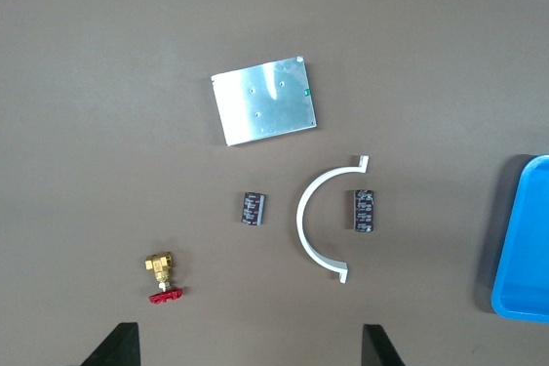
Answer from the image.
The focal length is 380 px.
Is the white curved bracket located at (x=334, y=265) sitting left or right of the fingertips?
Right, I think.
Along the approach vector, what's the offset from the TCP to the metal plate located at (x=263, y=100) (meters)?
0.378m or so.
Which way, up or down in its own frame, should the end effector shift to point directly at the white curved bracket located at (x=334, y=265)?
It's down.
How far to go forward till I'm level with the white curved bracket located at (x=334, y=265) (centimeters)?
Something like 41.9cm.
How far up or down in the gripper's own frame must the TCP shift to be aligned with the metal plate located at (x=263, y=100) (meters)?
You'd move 0.172m up.
